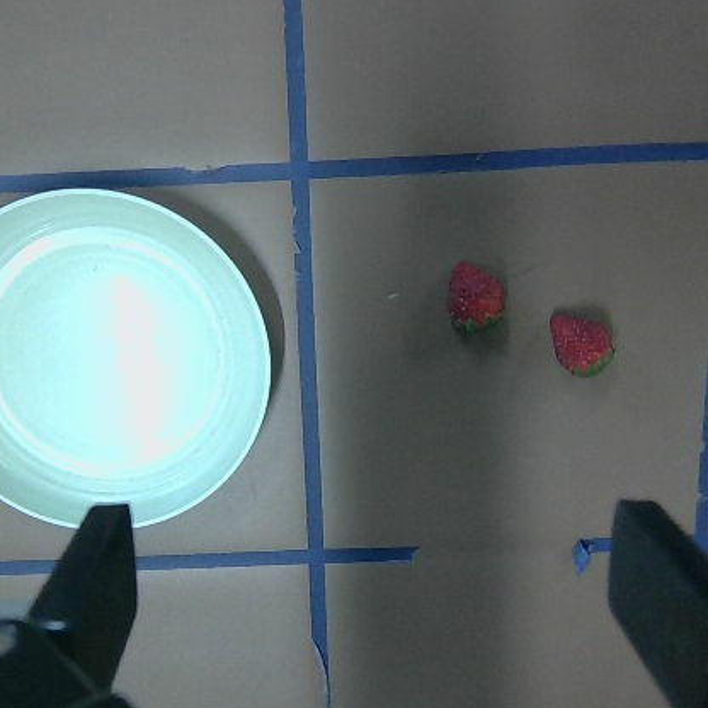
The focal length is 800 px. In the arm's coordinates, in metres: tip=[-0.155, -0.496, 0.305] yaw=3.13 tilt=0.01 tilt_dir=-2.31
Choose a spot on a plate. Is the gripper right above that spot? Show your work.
Plate: pixel (92, 346)
Going straight down, the gripper lands at: (342, 295)
Error right in the picture ≈ -0.144 m
Error up in the picture ≈ -0.026 m
Picture right, in the arm's axes = (cos(yaw), sin(yaw)) = (cos(3.13), sin(3.13)) = (-1.000, 0.012)
Picture up, in the arm's axes = (-sin(yaw), cos(yaw)) = (-0.012, -1.000)
Move = error right × picture right + error up × picture up = -0.144 × (-1.000, 0.012) + (-0.026) × (-0.012, -1.000) = (0.144, 0.024) m
New position = tip + move = (-0.155, -0.496) + (0.144, 0.024) = (-0.011, -0.472) m
Distance to move = √(0.144² + 0.024²) = 0.146 m
Lined up (within 0.02 m)? 0.146 ≥ 0.02, so no
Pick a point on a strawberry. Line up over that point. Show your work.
Strawberry: pixel (475, 295)
Going straight down, the gripper lands at: (342, 295)
Error right in the picture ≈ 0.072 m
Error up in the picture ≈ 0.003 m
Picture right, in the arm's axes = (cos(yaw), sin(yaw)) = (cos(3.13), sin(3.13)) = (-1.000, 0.012)
Picture up, in the arm's axes = (-sin(yaw), cos(yaw)) = (-0.012, -1.000)
Move = error right × picture right + error up × picture up = 0.072 × (-1.000, 0.012) + 0.003 × (-0.012, -1.000) = (-0.072, -0.002) m
New position = tip + move = (-0.155, -0.496) + (-0.072, -0.002) = (-0.227, -0.498) m
Distance to move = √((-0.072)² + (-0.002)²) = 0.072 m
Lined up already (within 0.02 m)? 0.072 ≥ 0.02, so no
